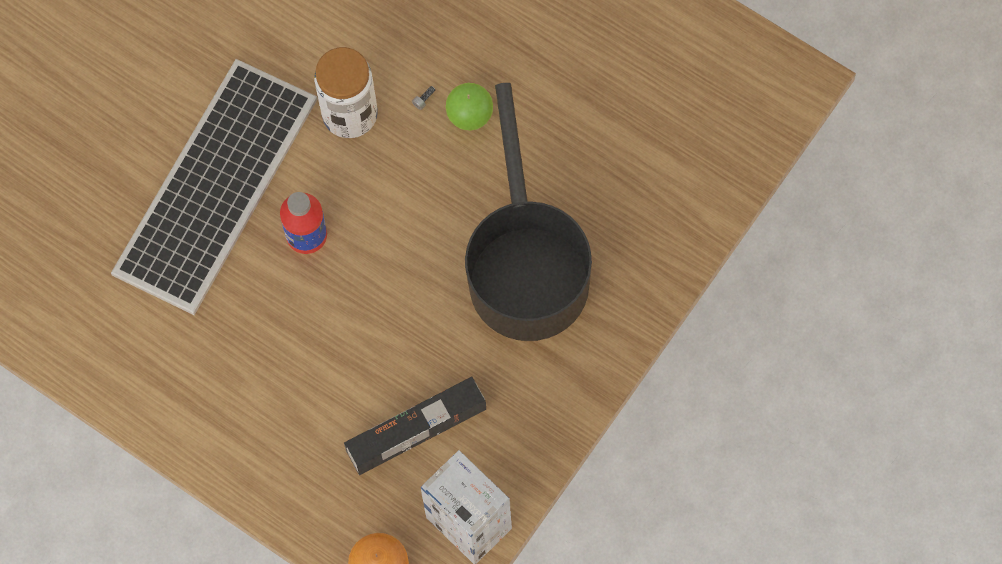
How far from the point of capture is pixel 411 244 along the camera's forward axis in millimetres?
3908

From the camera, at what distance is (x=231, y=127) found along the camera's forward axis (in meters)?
3.96

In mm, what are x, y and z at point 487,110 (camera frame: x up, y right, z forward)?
(237, -18, 3921)

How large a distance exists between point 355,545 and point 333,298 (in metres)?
0.37

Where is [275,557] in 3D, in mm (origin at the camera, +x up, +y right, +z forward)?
(-457, -374, 4699)

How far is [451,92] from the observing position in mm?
3928

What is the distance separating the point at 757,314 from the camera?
4.82 meters

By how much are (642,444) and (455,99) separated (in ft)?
3.38

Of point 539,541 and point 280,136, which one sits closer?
point 280,136

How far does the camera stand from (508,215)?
3.85 metres

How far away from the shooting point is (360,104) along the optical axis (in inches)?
152.01

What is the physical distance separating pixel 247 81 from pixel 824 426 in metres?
1.30

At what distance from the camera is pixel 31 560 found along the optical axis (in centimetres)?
470.6

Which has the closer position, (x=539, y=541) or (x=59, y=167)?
(x=59, y=167)

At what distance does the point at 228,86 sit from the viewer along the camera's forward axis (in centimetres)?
397.4

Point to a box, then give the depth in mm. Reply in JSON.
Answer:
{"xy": [415, 426], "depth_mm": 3775}

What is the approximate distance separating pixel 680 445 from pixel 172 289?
46.44 inches
